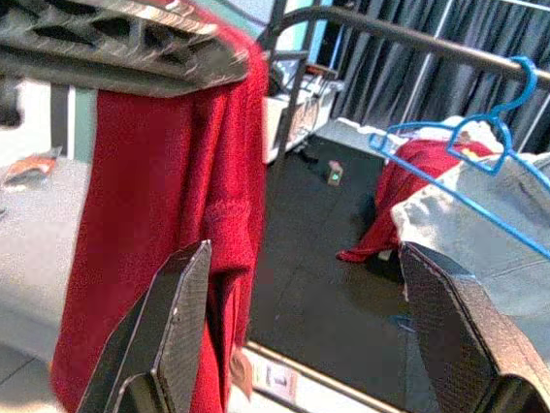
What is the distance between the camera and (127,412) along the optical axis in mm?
64

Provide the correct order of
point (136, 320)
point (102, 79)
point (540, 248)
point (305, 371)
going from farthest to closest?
point (305, 371) → point (540, 248) → point (102, 79) → point (136, 320)

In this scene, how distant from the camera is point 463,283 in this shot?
86mm

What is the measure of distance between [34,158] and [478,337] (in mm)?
1227

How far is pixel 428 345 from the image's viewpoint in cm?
9.0

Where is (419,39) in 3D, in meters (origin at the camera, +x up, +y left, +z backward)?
(0.207, -0.179, -0.477)

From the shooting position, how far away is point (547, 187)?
0.43 meters

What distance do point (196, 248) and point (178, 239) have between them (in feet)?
0.10

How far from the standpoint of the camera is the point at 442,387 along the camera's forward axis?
8.3 centimetres

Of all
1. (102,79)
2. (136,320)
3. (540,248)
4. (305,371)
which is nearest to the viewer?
(136,320)

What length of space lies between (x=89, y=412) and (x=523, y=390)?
0.233 ft

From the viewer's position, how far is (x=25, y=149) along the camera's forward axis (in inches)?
43.22

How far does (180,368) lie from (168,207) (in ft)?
0.21

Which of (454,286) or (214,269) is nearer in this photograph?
(454,286)

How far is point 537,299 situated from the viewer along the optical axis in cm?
45.0

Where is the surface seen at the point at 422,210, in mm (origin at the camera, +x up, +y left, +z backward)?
(-6, -218, -576)

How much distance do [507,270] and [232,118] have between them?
46.4 cm

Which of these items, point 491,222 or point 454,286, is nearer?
point 454,286

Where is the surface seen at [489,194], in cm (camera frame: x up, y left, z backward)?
(1.6, -27.9, -50.5)

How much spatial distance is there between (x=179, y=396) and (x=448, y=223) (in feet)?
1.73

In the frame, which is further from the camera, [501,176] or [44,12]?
[501,176]

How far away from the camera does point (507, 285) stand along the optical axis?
47.1 cm

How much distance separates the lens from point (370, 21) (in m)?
0.48
